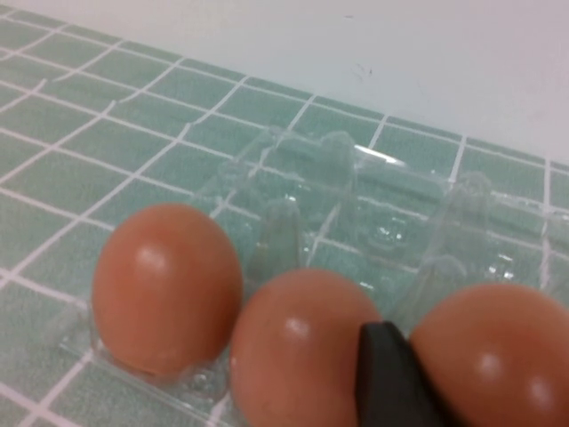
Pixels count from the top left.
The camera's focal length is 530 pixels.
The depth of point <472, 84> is thirty-one centimetres.
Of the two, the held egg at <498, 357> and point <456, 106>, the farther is point <456, 106>.
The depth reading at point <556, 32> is twenty-seven centimetres.
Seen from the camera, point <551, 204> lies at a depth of twenty-eight centimetres.
